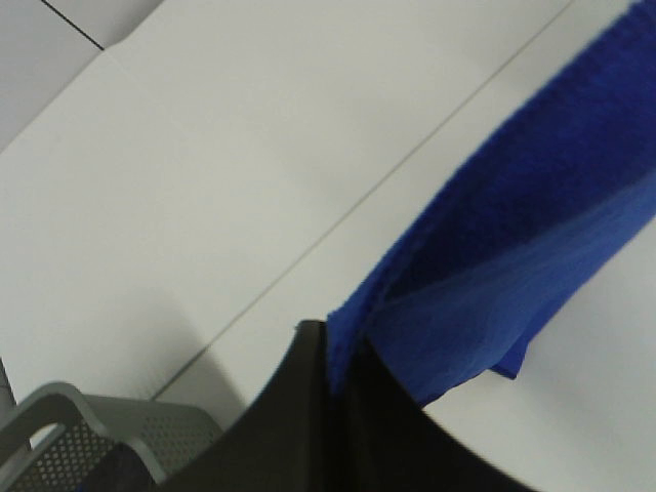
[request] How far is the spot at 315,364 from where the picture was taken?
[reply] The spot at 315,364 sits about 3.7 in away.
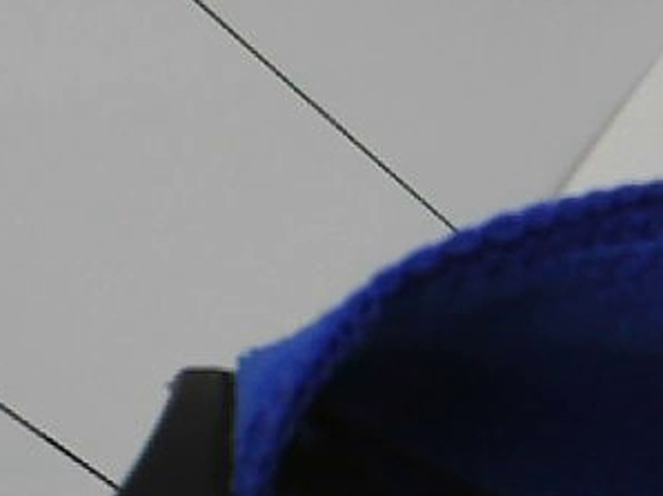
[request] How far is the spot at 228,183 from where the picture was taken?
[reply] The spot at 228,183 sits about 39.7 in away.
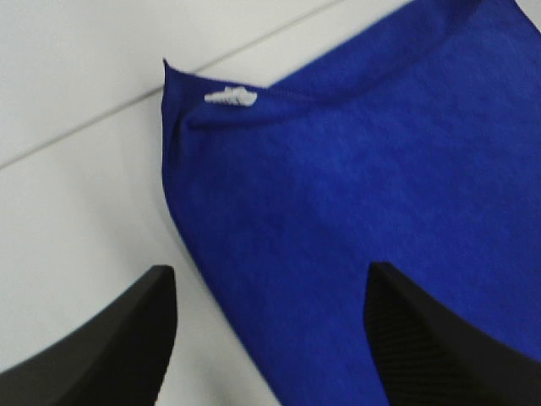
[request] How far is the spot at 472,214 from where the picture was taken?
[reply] The spot at 472,214 sits about 12.2 in away.
